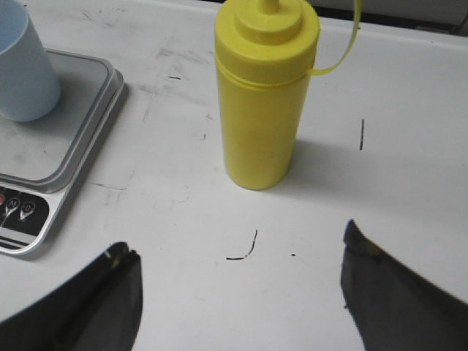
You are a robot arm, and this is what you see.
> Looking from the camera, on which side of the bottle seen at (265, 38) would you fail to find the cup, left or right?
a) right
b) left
a) right
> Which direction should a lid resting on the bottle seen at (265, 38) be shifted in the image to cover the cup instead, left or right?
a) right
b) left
b) left
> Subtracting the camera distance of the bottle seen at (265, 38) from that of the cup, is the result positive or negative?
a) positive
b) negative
a) positive
